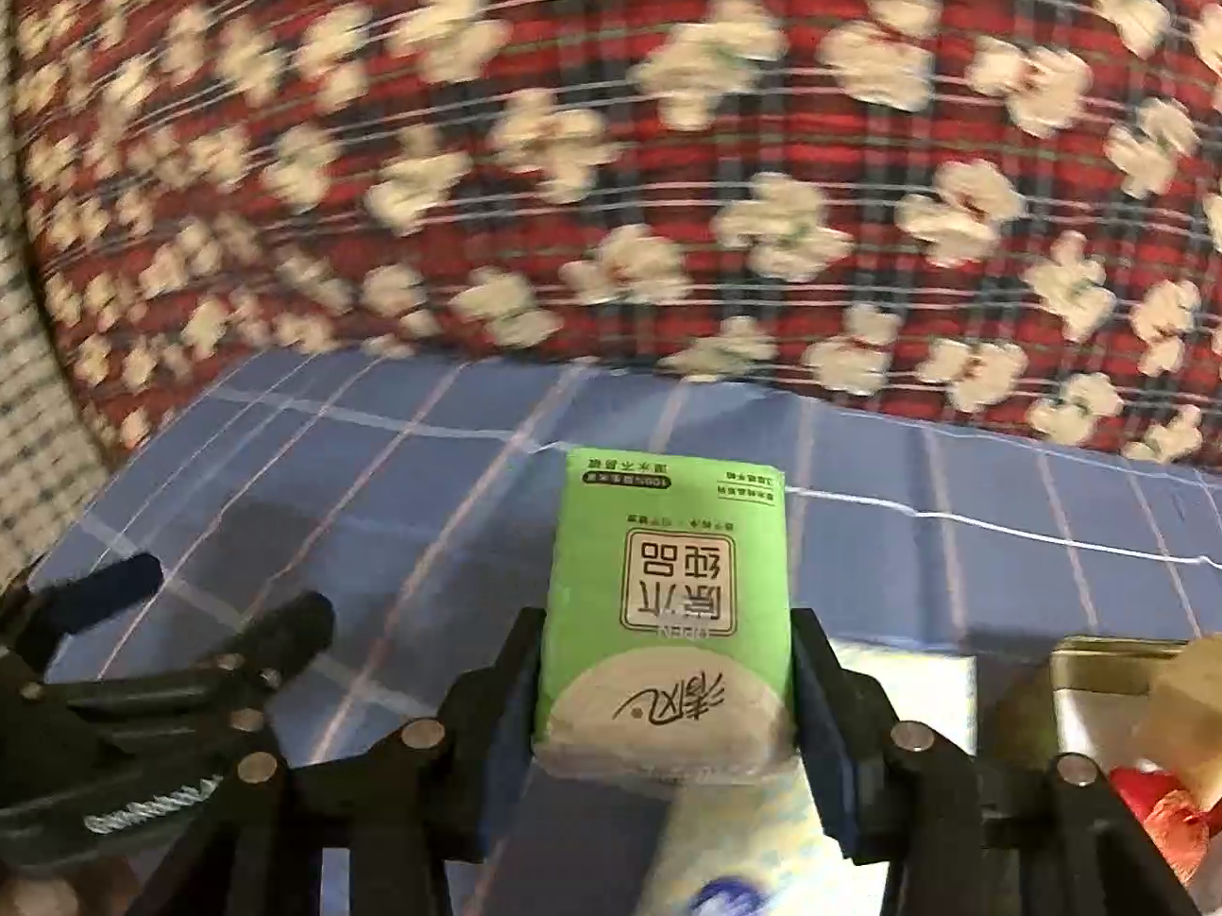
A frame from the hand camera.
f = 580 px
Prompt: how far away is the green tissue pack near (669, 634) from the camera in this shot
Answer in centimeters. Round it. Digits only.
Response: 10

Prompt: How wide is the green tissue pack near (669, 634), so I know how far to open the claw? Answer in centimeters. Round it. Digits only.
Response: 4

